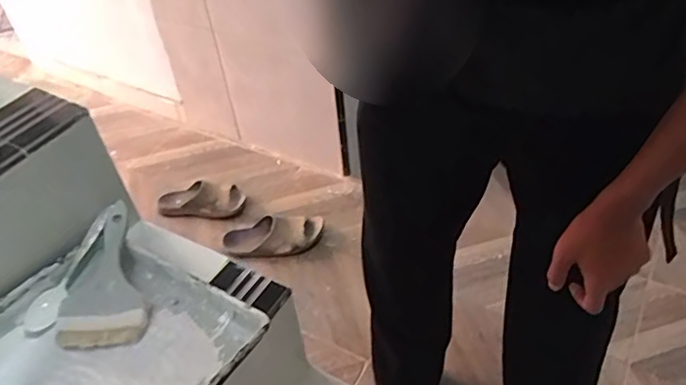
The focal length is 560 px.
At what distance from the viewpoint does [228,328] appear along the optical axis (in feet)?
2.09

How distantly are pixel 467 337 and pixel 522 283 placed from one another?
48.1cm

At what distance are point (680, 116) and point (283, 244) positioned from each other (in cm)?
114.8

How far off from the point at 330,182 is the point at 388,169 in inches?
42.51

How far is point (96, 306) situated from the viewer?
2.156 feet

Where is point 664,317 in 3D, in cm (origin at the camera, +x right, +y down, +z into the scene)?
(76.3, 29.7, 133.8)

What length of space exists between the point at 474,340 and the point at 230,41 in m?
1.07

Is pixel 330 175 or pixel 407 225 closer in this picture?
pixel 407 225

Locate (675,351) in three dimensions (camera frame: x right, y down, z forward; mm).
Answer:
(750, 359, 1274)

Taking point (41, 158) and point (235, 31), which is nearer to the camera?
point (41, 158)

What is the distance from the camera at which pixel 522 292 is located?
94.1cm

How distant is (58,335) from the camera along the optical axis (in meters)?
0.63

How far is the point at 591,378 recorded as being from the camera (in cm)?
89.5

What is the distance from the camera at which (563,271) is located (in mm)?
652

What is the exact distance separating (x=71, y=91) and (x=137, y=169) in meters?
0.81

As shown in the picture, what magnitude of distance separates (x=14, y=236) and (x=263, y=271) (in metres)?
0.86

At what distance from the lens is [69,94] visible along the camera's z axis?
2.42m

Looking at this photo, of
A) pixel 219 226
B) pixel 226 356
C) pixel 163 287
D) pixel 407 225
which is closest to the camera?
pixel 226 356

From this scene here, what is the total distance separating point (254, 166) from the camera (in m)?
1.87

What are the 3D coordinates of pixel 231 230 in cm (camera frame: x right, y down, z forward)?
(-32.2, 11.0, 162.5)

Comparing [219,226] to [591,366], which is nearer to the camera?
[591,366]

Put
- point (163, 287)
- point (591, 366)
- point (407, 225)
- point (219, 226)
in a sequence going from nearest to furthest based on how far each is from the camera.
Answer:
point (163, 287) → point (407, 225) → point (591, 366) → point (219, 226)

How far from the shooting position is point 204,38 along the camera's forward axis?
5.620 ft
